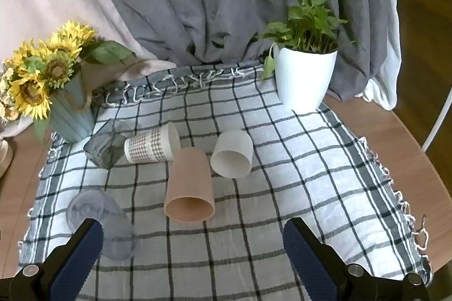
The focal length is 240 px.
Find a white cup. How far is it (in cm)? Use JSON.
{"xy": [233, 154], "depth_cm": 37.6}
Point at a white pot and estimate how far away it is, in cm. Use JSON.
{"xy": [302, 73], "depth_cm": 41.5}
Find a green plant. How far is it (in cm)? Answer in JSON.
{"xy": [300, 31], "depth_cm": 39.3}
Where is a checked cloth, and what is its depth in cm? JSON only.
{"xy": [213, 287], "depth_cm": 28.7}
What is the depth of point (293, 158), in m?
0.412
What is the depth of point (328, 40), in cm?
38.8
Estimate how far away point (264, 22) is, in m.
0.542
